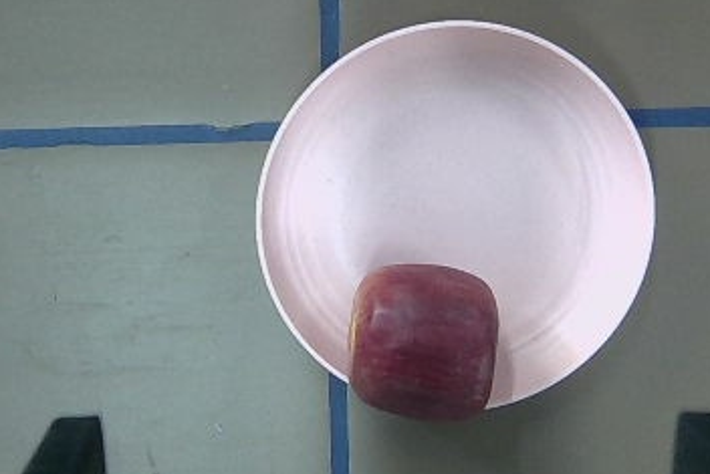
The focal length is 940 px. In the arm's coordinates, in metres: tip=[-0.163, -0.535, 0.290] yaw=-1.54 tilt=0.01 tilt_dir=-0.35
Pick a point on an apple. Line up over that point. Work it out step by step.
Apple: at (424, 341)
Going straight down, the gripper lands at: (354, 160)
Gap right in the picture ≈ 0.030 m
Gap up in the picture ≈ -0.075 m
Picture right, in the arm's axes = (cos(yaw), sin(yaw)) = (cos(-1.54), sin(-1.54)) = (0.031, -1.000)
Picture up, in the arm's axes = (-sin(yaw), cos(yaw)) = (1.000, 0.031)
Move = gap right × picture right + gap up × picture up = 0.030 × (0.031, -1.000) + (-0.075) × (1.000, 0.031) = (-0.074, -0.032) m
New position = tip + move = (-0.163, -0.535) + (-0.074, -0.032) = (-0.237, -0.567) m
Length of the move = √((-0.074)² + (-0.032)²) = 0.081 m
Lined up before the move (within 0.02 m)? 0.081 ≥ 0.02, so no
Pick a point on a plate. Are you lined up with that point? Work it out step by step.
Plate: at (464, 164)
Going straight down, the gripper lands at: (354, 160)
Gap right in the picture ≈ 0.056 m
Gap up in the picture ≈ -0.004 m
Picture right, in the arm's axes = (cos(yaw), sin(yaw)) = (cos(-1.54), sin(-1.54)) = (0.031, -1.000)
Picture up, in the arm's axes = (-sin(yaw), cos(yaw)) = (1.000, 0.031)
Move = gap right × picture right + gap up × picture up = 0.056 × (0.031, -1.000) + (-0.004) × (1.000, 0.031) = (-0.002, -0.056) m
New position = tip + move = (-0.163, -0.535) + (-0.002, -0.056) = (-0.165, -0.591) m
Length of the move = √((-0.002)² + (-0.056)²) = 0.056 m
Lined up (within 0.02 m)? 0.056 ≥ 0.02, so no
